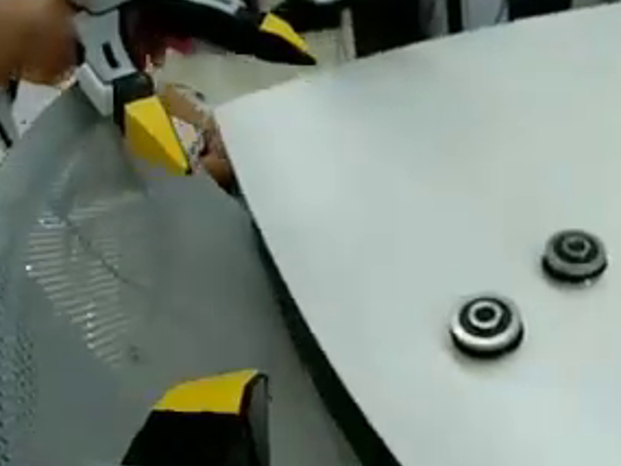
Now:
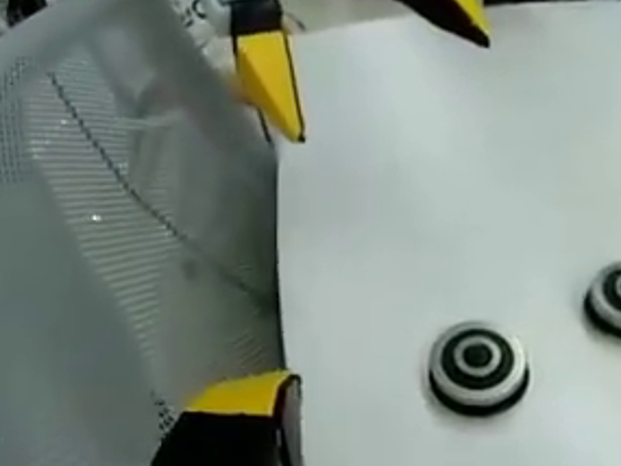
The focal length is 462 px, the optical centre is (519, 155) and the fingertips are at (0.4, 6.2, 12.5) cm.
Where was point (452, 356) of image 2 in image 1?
[467, 317]
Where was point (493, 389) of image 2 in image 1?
[500, 336]
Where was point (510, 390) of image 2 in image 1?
[513, 335]
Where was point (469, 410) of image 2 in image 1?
[485, 354]
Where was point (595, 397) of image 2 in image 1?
[572, 328]
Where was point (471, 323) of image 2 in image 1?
[475, 294]
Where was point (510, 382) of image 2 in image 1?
[512, 329]
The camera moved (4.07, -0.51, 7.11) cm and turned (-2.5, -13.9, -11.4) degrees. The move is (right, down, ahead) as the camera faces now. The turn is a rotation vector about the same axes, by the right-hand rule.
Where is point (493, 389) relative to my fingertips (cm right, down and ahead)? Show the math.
In image 1: (500, 336)
Lens distortion: significant, but it mostly cancels in the depth
With the camera's turn undone = (500, 336) rotated by (2.5, 13.9, 11.4) degrees = (578, 319)
Disparity in x = 578 - 493 = 85 px
Pixels from centre = 578 - 519 = 59 px
Depth = (focal length × move right - pixels from centre × move ahead) / disparity = (462 × 4.07 - 59 × 7.11) / 85 = (1880.34 - 419.49) / 85 = 1460.85 / 85 = 17.2 cm
Right of the camera ≈ -1.1 cm
Down from the camera ≈ 9.6 cm
From the fingertips = (right, down, depth) - fingertips = (-1.1, 9.6, 17.2) - (0.4, 6.2, 12.5) = (-1.5, 3.4, 4.7) cm
Between the fingers? no
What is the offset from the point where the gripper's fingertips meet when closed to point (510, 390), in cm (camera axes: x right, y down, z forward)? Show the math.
In image 1: (513, 335)
Lens distortion: significant, but it mostly cancels in the depth
With the camera's turn undone = (513, 335) rotated by (2.5, 13.9, 11.4) degrees = (591, 321)
Disparity in x = 591 - 510 = 81 px
Pixels from centre = 591 - 519 = 72 px
Depth = (focal length × move right - pixels from centre × move ahead) / disparity = (462 × 4.07 - 72 × 7.11) / 81 = (1880.34 - 511.92) / 81 = 1368.42 / 81 = 16.9 cm
Right of the camera ≈ -0.4 cm
Down from the camera ≈ 9.5 cm
From the fingertips = (right, down, depth) - fingertips = (-0.4, 9.5, 16.9) - (0.4, 6.2, 12.5) = (-0.8, 3.3, 4.4) cm
Between the fingers? no
